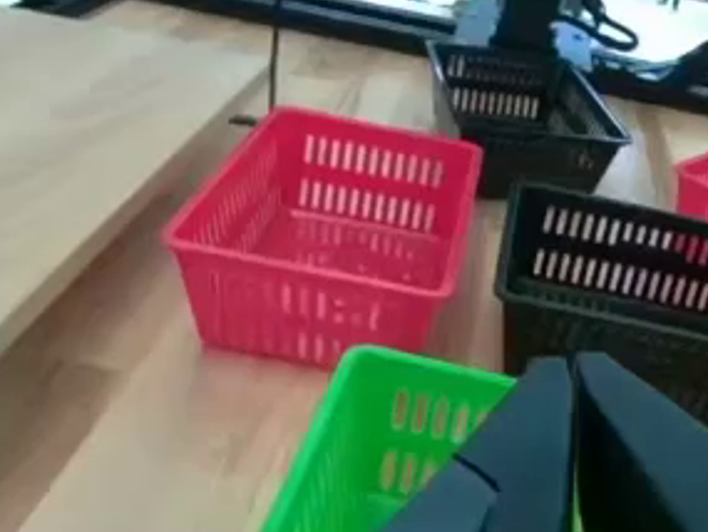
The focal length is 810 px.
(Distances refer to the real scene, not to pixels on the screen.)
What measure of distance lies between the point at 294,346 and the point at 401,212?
0.135 meters

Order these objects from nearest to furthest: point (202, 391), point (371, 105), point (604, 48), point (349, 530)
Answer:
point (349, 530), point (202, 391), point (371, 105), point (604, 48)

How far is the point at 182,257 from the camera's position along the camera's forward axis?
13.09 inches

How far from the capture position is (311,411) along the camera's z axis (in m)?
0.323

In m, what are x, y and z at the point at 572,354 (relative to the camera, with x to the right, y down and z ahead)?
(0.094, 0.038, 0.337)

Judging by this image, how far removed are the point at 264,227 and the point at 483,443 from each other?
0.372 metres

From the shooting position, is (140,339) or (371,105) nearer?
(140,339)

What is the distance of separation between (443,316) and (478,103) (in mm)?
298

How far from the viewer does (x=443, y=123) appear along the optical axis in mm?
554

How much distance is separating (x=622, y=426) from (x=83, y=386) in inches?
10.92

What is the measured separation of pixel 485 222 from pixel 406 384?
0.210m

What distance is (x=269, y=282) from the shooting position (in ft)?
1.092

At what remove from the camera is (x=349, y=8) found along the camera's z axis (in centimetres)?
79.5

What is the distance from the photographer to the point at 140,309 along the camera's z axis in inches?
14.40

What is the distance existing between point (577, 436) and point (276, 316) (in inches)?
10.34

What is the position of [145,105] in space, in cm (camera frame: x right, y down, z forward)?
(-11.1, -8.8, 46.5)

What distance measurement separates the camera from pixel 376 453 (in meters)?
0.287

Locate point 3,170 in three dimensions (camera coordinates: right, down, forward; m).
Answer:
(-0.153, -0.043, 0.390)

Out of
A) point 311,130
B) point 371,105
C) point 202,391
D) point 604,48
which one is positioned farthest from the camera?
point 604,48

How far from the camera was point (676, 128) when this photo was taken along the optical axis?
648mm

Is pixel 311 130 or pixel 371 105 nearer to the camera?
pixel 311 130

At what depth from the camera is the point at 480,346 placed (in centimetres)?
36.8

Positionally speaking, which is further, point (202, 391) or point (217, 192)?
point (217, 192)
